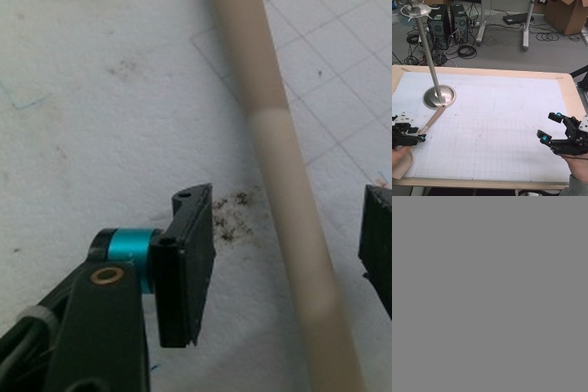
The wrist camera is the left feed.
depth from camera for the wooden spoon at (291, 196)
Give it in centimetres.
11.1 cm

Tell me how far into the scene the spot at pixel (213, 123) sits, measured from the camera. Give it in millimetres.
132 mm

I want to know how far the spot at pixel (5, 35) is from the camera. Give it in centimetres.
15.6 cm

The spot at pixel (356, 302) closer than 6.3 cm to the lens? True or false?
false

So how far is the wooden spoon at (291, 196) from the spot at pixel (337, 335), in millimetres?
44 mm

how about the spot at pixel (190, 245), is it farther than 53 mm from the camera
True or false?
true

